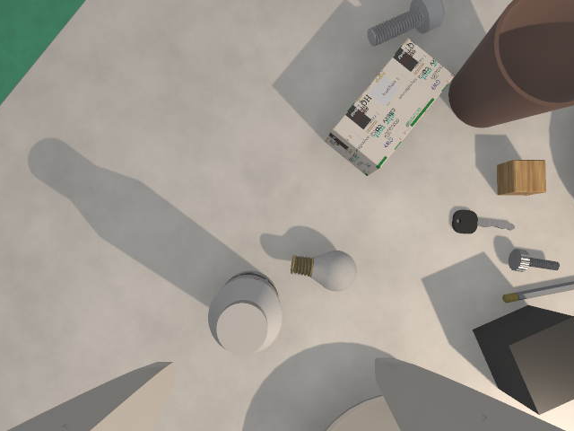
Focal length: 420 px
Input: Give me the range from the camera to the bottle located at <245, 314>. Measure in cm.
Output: 24.4 cm
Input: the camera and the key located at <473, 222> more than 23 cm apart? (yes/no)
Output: Yes
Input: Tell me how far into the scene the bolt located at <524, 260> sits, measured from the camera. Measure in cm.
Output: 35.9 cm
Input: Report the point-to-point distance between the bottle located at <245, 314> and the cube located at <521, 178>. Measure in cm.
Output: 26.2 cm
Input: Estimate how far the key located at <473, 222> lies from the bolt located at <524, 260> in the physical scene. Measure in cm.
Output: 5.1 cm
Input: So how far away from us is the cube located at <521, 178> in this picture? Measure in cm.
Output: 35.4 cm
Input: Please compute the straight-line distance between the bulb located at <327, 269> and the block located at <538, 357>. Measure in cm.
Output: 16.9 cm
